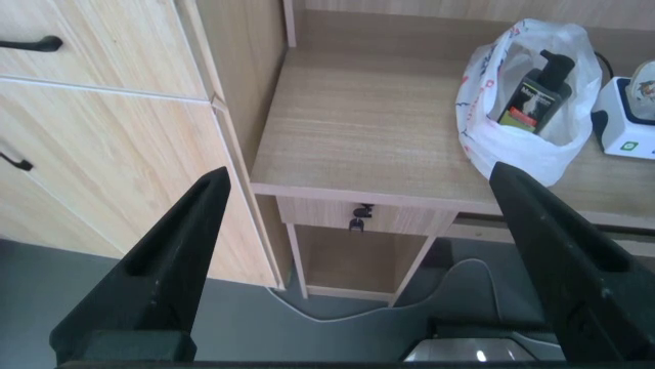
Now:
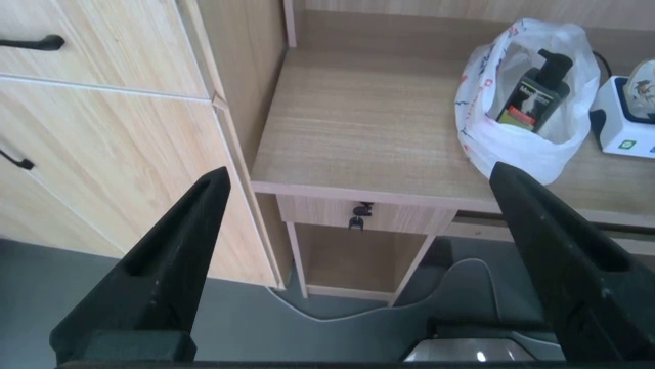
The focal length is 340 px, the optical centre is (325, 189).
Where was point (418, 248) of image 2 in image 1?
[418, 249]
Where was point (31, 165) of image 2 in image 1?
[29, 166]
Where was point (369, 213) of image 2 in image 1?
[370, 215]
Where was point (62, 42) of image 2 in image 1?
[60, 43]
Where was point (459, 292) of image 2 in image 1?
[459, 293]
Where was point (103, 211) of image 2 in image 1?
[103, 212]
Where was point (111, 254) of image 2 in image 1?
[109, 255]
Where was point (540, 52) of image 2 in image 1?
[542, 53]
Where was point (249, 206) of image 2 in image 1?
[248, 208]
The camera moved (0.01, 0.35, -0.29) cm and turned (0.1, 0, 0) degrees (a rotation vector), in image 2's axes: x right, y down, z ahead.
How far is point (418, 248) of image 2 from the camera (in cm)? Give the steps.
In image 1: (418, 249)
Lens distortion: small
Corrected for the turn = (418, 249) rotated by (-0.1, 0, 0) degrees = (418, 250)
Shift in y = 250 - 248 = 2 px, too small to triangulate
Depth ≈ 69.0 cm
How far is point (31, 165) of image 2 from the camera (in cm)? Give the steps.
In image 1: (29, 166)
Lens distortion: small
Corrected for the turn = (29, 166) rotated by (-0.1, 0, 0) degrees = (29, 167)
Shift in x = 29 - 31 = -2 px, too small to triangulate
Depth ≈ 61.1 cm
